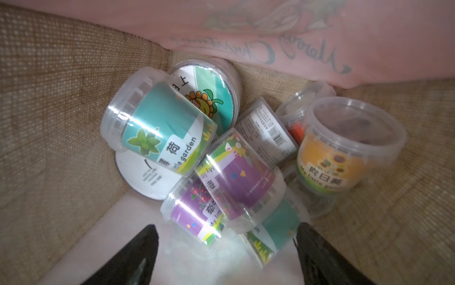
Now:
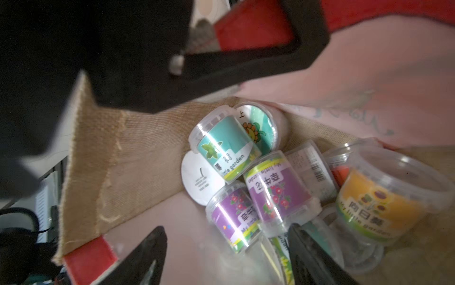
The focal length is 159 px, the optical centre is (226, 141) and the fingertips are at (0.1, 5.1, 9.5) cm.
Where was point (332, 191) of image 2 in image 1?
[292, 149]
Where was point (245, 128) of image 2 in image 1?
[192, 99]
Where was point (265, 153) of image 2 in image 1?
[224, 130]
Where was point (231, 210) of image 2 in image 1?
[193, 205]
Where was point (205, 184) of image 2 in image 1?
[157, 177]
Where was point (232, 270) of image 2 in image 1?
[207, 260]
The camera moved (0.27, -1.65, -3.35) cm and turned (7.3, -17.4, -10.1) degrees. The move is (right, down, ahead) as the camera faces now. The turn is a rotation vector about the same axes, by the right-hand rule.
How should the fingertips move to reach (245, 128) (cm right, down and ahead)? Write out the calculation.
Match in image 1: (192, 99)
Lens distortion: small, but non-square pixels can throw off triangulation
Estimated depth ≈ 21.4 cm
Right of the camera = (x - centre x) × depth / focal length = (245 - 226) × 21.4 / 159 = 2.6 cm
Down from the camera = (y - centre y) × depth / focal length = (128 - 141) × 21.4 / 159 = -1.7 cm
Offset = (right, down, depth) - fingertips = (2.6, -1.7, 21.4) - (0.1, 5.1, 9.5) = (2.5, -6.8, 11.9) cm
If I closed now, would that point be between the fingertips? no
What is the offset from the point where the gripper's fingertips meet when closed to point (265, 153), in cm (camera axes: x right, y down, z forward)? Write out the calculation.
Match in image 1: (224, 130)
Lens distortion: small, but non-square pixels can throw off triangulation
Estimated depth ≈ 20.6 cm
Right of the camera ≈ 5.1 cm
Down from the camera ≈ 1.4 cm
Offset = (right, down, depth) - fingertips = (5.1, 1.4, 20.6) - (0.1, 5.1, 9.5) = (5.0, -3.7, 11.1) cm
If I closed now, would that point be between the fingertips? no
